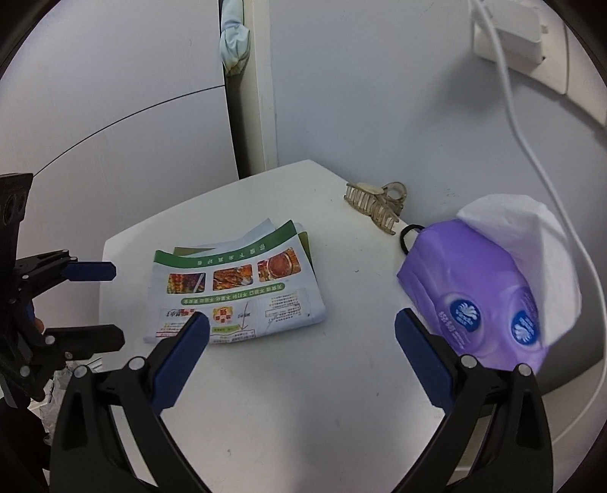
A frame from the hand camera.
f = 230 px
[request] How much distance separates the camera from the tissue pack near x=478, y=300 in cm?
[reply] 11.1
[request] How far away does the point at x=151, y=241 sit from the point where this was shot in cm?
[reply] 23.8
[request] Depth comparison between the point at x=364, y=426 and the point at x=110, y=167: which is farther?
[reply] point at x=110, y=167
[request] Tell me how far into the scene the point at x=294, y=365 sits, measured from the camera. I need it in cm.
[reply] 14.7
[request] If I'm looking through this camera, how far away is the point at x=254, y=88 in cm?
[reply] 34.0
